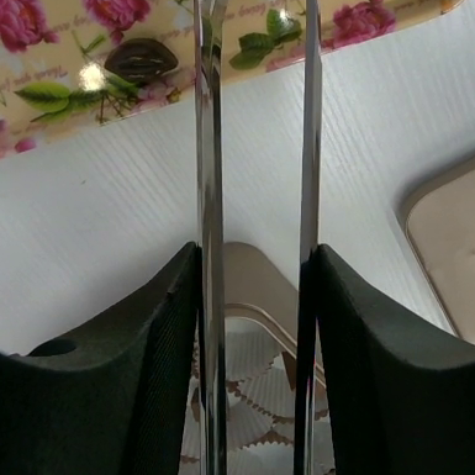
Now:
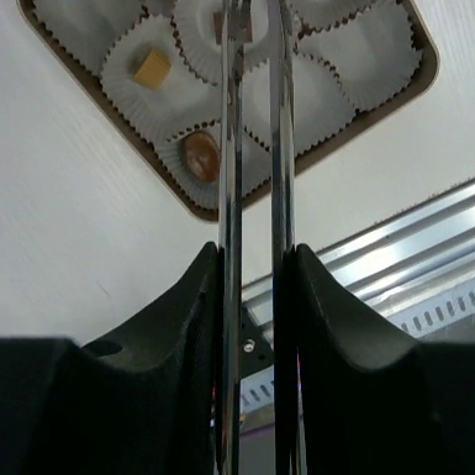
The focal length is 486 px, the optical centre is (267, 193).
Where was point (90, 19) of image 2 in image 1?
hidden
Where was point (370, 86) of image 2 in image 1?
hidden
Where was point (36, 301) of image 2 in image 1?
out of view
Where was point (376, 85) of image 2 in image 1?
hidden
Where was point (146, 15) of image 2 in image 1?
hidden
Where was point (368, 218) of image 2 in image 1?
out of view
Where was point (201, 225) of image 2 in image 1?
out of view
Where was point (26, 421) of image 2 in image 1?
on the gripper
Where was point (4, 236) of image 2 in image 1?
out of view
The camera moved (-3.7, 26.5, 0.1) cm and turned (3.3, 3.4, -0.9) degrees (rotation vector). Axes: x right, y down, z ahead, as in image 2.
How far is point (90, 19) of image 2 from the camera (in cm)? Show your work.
Same point in image 1: hidden, so can't triangulate
Depth by eye ≈ 30.8 cm
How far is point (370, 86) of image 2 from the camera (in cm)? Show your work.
Same point in image 1: hidden, so can't triangulate
Depth by eye ≈ 32.9 cm
